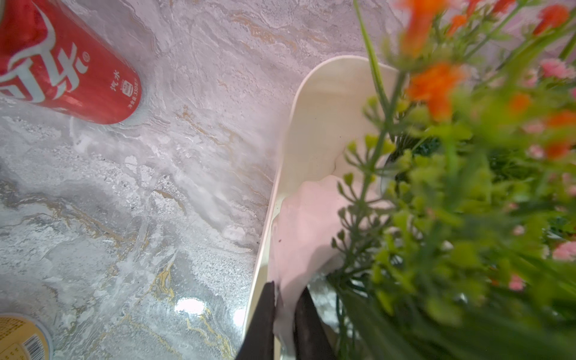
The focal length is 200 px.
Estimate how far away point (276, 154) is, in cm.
22.7
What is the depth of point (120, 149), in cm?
20.1
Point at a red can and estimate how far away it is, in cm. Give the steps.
Location: (63, 71)
Endpoints: (52, 109), (79, 18)
Size in pixels = √((79 − 52)² + (109 − 18)²) = 95 px
Real size ≈ 5.8 cm
Depth = focal length × real size ÷ size in pixels = 200 × 5.8 ÷ 95 = 12.2 cm
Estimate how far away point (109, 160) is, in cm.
20.0
